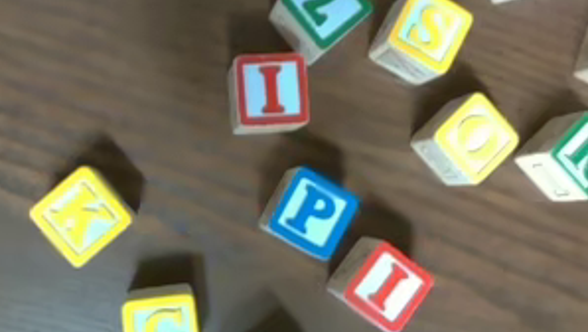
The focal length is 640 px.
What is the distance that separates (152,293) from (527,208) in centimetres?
18.5

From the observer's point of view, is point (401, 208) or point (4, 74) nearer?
point (4, 74)

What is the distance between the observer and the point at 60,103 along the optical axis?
281 mm

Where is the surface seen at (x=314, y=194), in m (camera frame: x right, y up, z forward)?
(0.008, -0.012, 0.270)

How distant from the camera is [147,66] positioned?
0.949 ft

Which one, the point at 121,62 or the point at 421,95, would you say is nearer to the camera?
the point at 121,62

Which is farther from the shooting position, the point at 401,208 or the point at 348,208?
the point at 401,208

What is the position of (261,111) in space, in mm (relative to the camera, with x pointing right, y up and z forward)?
(-14, 22, 267)

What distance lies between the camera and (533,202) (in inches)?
12.63

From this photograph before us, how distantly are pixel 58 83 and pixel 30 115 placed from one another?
19mm

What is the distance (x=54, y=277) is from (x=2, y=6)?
0.12 metres

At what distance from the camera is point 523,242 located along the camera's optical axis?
1.047 feet

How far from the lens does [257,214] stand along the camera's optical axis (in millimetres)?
295

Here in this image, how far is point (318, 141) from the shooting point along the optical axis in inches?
11.90

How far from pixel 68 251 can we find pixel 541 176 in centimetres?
21.8

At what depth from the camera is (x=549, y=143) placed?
0.30 m

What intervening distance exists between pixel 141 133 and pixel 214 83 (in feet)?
0.13

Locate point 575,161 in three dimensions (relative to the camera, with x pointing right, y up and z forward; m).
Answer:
(0.125, 0.002, 0.293)

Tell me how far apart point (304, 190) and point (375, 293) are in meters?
0.05

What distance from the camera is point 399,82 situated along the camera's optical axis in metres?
0.31

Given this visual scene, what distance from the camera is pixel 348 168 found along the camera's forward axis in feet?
1.00
